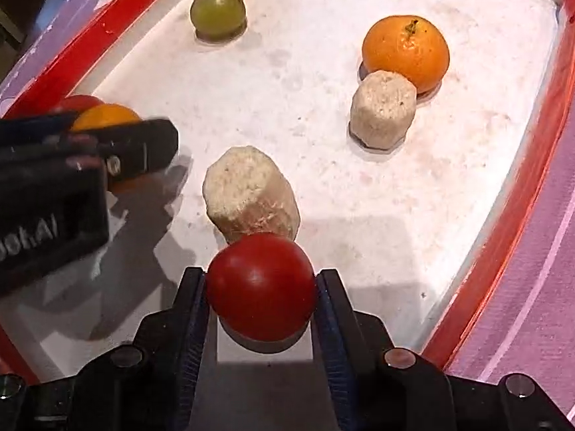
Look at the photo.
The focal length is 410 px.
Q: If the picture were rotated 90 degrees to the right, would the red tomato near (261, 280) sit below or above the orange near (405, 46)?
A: above
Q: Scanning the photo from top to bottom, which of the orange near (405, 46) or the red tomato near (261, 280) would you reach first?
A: the orange
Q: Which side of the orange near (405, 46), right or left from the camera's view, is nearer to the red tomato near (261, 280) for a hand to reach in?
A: left
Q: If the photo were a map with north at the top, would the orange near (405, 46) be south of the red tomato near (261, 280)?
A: no
